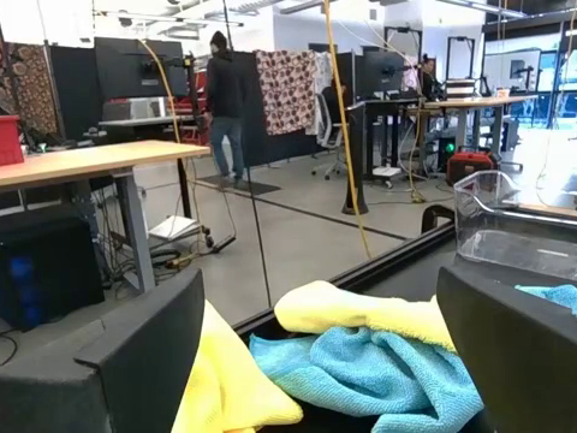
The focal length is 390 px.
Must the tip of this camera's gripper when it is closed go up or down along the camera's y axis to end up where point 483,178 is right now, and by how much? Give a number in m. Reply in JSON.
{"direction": "up", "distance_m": 0.087}

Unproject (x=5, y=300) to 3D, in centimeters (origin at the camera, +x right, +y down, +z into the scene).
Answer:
(-147.0, 43.4, 198.1)

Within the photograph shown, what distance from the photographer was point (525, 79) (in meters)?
4.462

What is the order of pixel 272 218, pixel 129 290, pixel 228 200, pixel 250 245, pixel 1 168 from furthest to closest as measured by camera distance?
1. pixel 228 200
2. pixel 272 218
3. pixel 250 245
4. pixel 129 290
5. pixel 1 168

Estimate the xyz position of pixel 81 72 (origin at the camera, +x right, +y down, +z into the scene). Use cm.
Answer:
(-193.7, -134.3, 360.1)

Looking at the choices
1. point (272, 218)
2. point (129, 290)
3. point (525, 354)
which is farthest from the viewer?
point (272, 218)

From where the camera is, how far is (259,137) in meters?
5.113

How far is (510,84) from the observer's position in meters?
4.533

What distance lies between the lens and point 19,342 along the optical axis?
6.179 ft

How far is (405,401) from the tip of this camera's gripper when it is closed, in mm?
216

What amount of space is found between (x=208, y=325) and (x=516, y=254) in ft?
1.603

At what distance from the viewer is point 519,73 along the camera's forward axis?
447.4 cm

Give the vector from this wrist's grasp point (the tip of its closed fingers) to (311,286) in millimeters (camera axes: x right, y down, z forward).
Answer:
(16, 54, 303)

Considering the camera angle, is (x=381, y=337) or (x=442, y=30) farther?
(x=442, y=30)

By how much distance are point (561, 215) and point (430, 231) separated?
8.30 inches

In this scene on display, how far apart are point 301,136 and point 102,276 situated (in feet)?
12.320

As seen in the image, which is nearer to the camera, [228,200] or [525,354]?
[525,354]

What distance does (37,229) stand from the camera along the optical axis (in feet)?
6.619

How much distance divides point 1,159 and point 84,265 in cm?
71.0

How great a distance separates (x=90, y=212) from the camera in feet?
7.519

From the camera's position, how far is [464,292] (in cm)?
9.2

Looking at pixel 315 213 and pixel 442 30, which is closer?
pixel 315 213

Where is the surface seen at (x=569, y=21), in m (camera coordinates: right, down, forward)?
(3.073, -2.140, 4.271)

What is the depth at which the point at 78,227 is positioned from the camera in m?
2.133

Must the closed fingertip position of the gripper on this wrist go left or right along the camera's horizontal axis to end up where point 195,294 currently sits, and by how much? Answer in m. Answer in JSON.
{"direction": "left", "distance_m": 0.033}

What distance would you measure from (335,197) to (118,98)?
7.517 ft

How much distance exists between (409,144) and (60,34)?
3.755 metres
